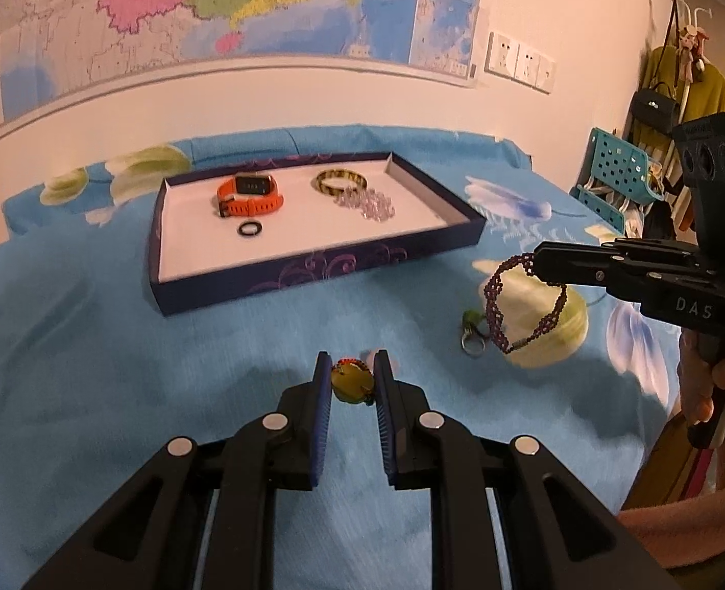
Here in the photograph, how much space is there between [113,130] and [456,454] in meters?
0.48

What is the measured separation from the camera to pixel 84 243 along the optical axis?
0.23 meters

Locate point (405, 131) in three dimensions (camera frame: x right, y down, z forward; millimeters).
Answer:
(73, -271, 471)

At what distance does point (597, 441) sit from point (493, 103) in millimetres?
619

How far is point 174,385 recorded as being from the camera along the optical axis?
155 millimetres

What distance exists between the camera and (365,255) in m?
0.24

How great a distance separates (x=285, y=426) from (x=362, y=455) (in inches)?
3.43

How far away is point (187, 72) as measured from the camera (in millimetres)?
278

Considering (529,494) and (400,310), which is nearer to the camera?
(529,494)

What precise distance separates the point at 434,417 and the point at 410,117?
0.52m

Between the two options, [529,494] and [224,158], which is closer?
[529,494]

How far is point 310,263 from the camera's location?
0.725ft

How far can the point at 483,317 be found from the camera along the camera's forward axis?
223 millimetres

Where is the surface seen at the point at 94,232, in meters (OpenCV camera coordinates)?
(-0.286, -0.063, 0.240)

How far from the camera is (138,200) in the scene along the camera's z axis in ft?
0.94

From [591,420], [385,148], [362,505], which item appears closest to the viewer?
[362,505]

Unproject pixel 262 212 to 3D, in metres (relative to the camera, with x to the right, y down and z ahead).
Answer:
(-0.098, -0.080, 0.289)

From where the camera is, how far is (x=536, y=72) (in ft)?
1.60

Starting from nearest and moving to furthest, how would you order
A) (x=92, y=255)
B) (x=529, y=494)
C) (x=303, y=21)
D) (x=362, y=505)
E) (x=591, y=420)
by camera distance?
1. (x=529, y=494)
2. (x=362, y=505)
3. (x=591, y=420)
4. (x=92, y=255)
5. (x=303, y=21)

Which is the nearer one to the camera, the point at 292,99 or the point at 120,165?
the point at 120,165

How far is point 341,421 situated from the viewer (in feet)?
0.53

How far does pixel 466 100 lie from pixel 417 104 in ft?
0.38
